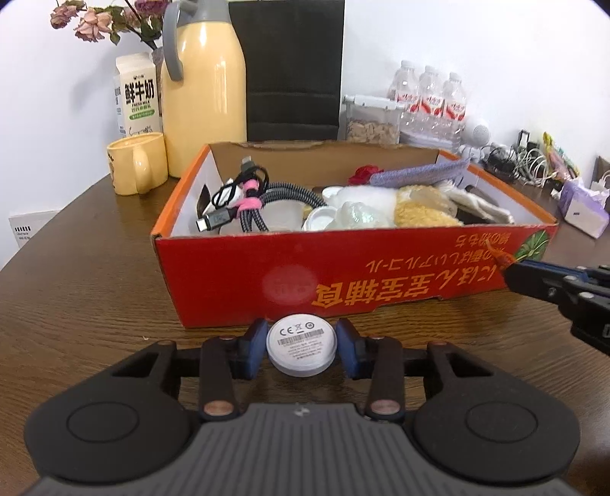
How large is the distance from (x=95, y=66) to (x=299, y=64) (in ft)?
1.81

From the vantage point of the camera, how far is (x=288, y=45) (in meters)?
0.42

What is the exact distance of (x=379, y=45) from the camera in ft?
1.64

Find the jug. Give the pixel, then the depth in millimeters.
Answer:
[204, 88], 339 millimeters

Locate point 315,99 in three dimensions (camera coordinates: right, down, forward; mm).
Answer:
(23, -293, 478)

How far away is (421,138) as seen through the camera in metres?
0.50

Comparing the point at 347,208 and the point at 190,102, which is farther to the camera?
the point at 190,102

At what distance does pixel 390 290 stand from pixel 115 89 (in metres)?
0.57

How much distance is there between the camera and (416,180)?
9.70 inches

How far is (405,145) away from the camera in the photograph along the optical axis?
35.9 cm

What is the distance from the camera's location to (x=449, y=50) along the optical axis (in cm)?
48.9

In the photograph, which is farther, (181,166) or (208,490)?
(181,166)

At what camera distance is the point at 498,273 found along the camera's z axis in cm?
20.2

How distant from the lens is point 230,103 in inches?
14.78

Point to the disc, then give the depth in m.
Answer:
(300,344), 0.129 m

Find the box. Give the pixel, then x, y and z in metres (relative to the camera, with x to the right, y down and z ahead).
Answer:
[343, 275], at (0.024, 0.012, 0.166)

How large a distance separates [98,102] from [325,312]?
783 millimetres

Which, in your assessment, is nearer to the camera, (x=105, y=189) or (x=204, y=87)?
(x=204, y=87)

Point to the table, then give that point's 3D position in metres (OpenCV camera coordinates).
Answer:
(84, 290), at (-0.195, 0.032, 0.198)

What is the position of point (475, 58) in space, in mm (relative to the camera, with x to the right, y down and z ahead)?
(435, -498, 491)

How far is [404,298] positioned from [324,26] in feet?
1.61
